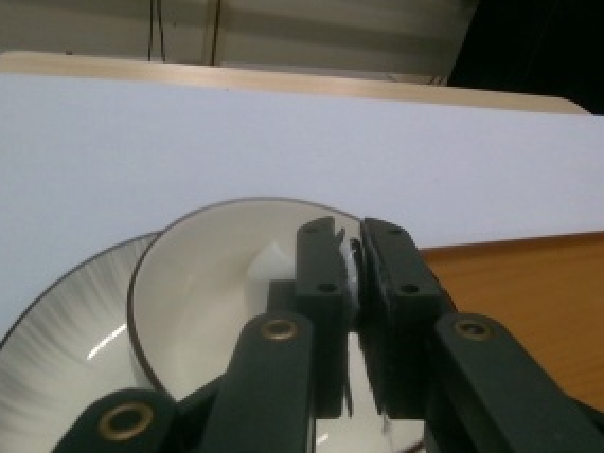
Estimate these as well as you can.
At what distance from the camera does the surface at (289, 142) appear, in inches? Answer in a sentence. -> From the viewpoint of this photo, the surface at (289, 142) is 15.0 in away.
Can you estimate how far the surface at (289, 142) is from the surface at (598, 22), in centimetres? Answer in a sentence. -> The actual distance between the surface at (598, 22) and the surface at (289, 142) is close to 133.5 cm.
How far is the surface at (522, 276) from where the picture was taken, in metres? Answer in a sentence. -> The distance between the lens and the surface at (522, 276) is 0.309 m.
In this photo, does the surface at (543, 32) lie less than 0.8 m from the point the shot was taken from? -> no
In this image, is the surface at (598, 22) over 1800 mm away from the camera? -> no
